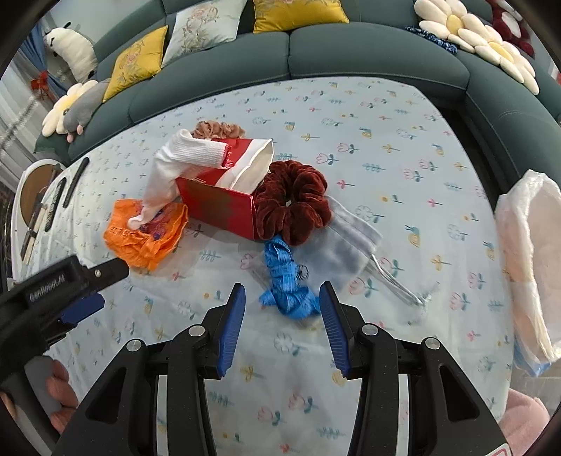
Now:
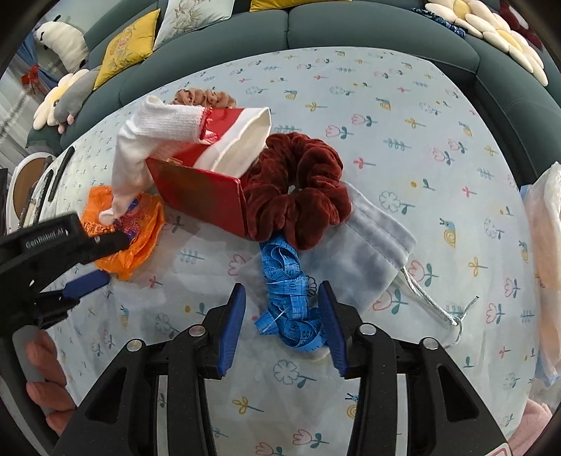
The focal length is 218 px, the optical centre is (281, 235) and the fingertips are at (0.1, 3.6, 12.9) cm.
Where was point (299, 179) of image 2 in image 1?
[294, 195]
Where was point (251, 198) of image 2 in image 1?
[259, 208]
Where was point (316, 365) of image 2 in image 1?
[308, 334]
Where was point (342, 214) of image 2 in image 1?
[324, 220]
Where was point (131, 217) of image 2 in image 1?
[156, 223]
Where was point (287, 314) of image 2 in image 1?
[281, 289]
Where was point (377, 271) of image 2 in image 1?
[352, 258]
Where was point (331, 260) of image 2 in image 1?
[318, 252]
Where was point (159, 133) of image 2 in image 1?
[191, 160]
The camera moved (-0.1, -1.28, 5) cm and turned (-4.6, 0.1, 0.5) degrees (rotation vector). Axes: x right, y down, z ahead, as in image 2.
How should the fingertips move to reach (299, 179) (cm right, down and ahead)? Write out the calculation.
Match in image 1: (294, 195)
Lens distortion: small
With the camera's turn undone = (294, 195) rotated by (4.6, -0.1, -0.5) degrees = (293, 176)
Parallax in x = 293 - 299 = -6 px, too small to triangulate
Depth ≈ 13.1 cm
Right of the camera = (x - centre x) × depth / focal length = (299 - 281) × 13.1 / 218 = 1.1 cm
Down from the camera = (y - centre y) × depth / focal length = (179 - 235) × 13.1 / 218 = -3.4 cm
From the fingertips = (right, down, depth) - fingertips = (1.1, -3.4, 13.1) - (0.1, 3.6, 12.9) = (1.0, -7.0, 0.2) cm
If I closed now, would that point be between the fingertips? no
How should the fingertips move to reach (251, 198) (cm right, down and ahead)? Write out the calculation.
Match in image 1: (259, 208)
Lens distortion: small
With the camera's turn undone = (259, 208) rotated by (4.6, -0.1, -0.5) degrees = (258, 190)
Parallax in y = 190 - 198 = -8 px, too small to triangulate
Depth ≈ 12.4 cm
Right of the camera = (x - centre x) × depth / focal length = (251 - 281) × 12.4 / 218 = -1.7 cm
Down from the camera = (y - centre y) × depth / focal length = (198 - 235) × 12.4 / 218 = -2.1 cm
From the fingertips = (right, down, depth) - fingertips = (-1.7, -2.1, 12.4) - (0.1, 3.6, 12.9) = (-1.8, -5.7, -0.5) cm
If I closed now, would that point be between the fingertips? no
